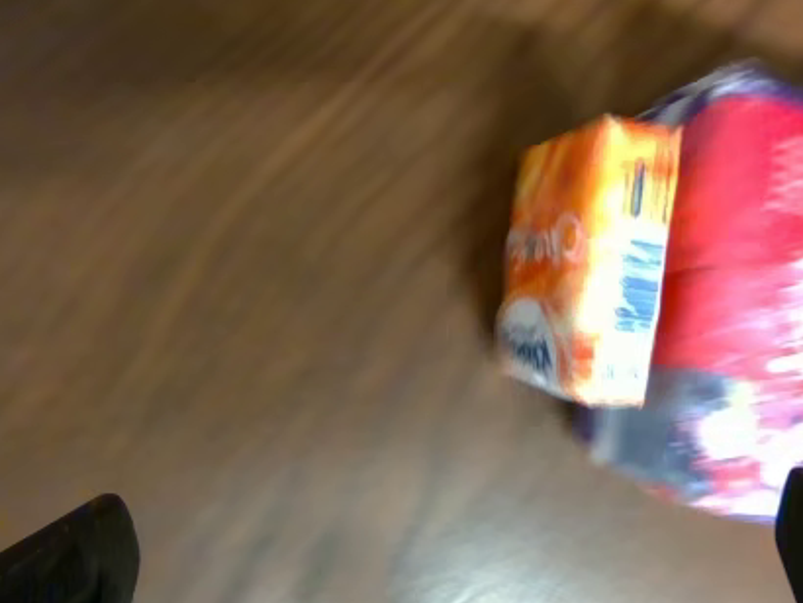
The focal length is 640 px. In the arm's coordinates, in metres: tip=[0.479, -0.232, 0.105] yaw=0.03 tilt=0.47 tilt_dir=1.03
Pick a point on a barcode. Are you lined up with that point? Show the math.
Barcode: at (645, 257)
Going straight down, the gripper lands at: (346, 401)
Offset right in the image ≈ 0.071 m
Offset up in the image ≈ 0.046 m
Image right, in the arm's axes = (cos(yaw), sin(yaw)) = (cos(0.03), sin(0.03)) = (1.000, 0.030)
Image up, in the arm's axes = (-sin(yaw), cos(yaw)) = (-0.030, 1.000)
Move = offset right * image right + offset up * image up = 0.071 * (1.000, 0.030) + 0.046 * (-0.030, 1.000) = (0.070, 0.048) m
New position = tip + move = (0.479, -0.232) + (0.070, 0.048) = (0.549, -0.184) m
Distance to move = sqrt(0.070^2 + 0.048^2) = 0.085 m
Lined up (within 0.02 m)? 0.085 >= 0.02, so no
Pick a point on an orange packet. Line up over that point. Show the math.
Orange packet: at (596, 183)
Going straight down, the gripper lands at: (346, 401)
Offset right in the image ≈ 0.058 m
Offset up in the image ≈ 0.064 m
Image right, in the arm's axes = (cos(yaw), sin(yaw)) = (cos(0.03), sin(0.03)) = (1.000, 0.030)
Image up, in the arm's axes = (-sin(yaw), cos(yaw)) = (-0.030, 1.000)
Move = offset right * image right + offset up * image up = 0.058 * (1.000, 0.030) + 0.064 * (-0.030, 1.000) = (0.056, 0.066) m
New position = tip + move = (0.479, -0.232) + (0.056, 0.066) = (0.535, -0.166) m
Distance to move = sqrt(0.056^2 + 0.066^2) = 0.087 m
Lined up to begin with (within 0.02 m)? 0.087 >= 0.02, so no
